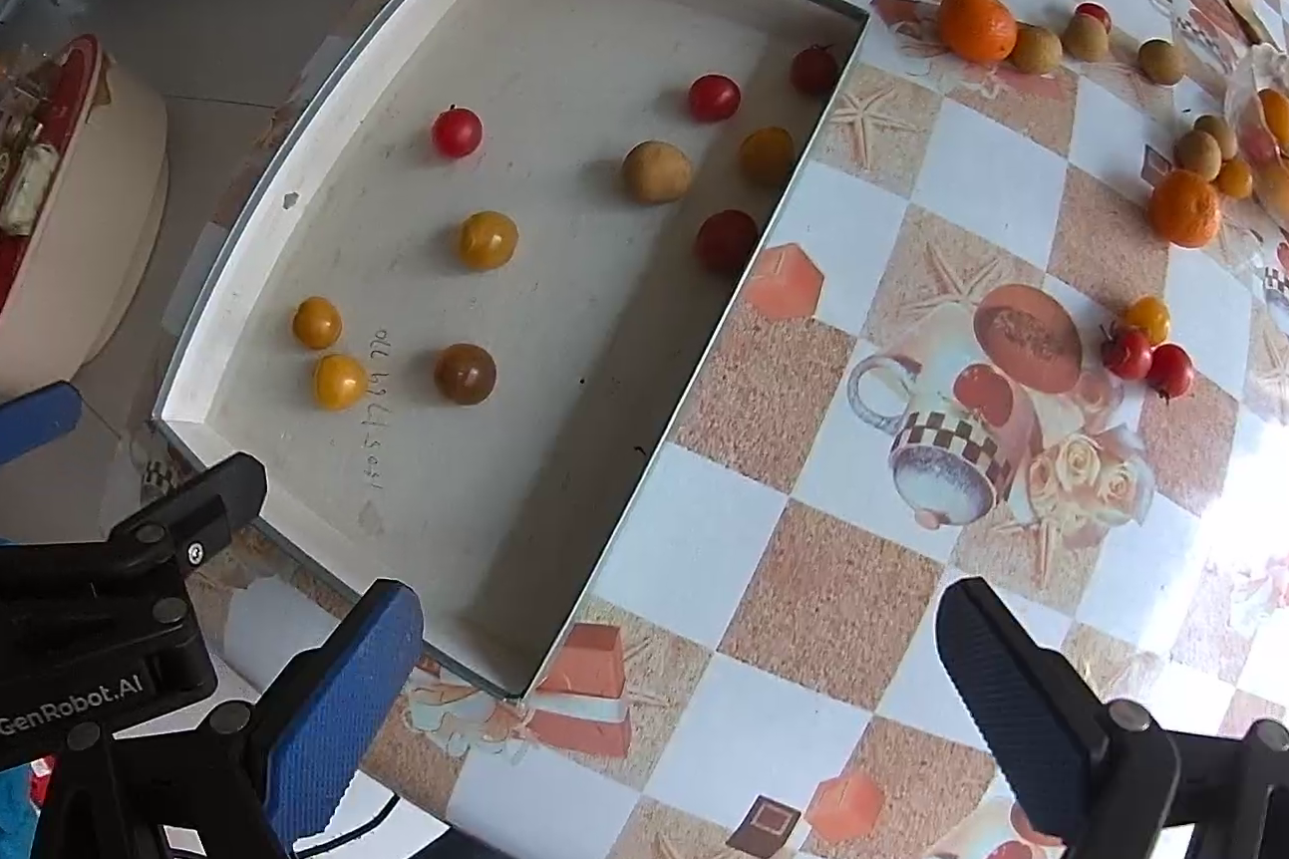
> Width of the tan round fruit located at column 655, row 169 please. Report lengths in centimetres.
2.5 cm
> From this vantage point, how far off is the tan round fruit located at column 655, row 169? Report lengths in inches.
8.1 in
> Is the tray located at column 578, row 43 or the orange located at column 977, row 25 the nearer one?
the orange
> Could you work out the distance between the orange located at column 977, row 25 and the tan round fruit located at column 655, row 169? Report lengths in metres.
0.161 m
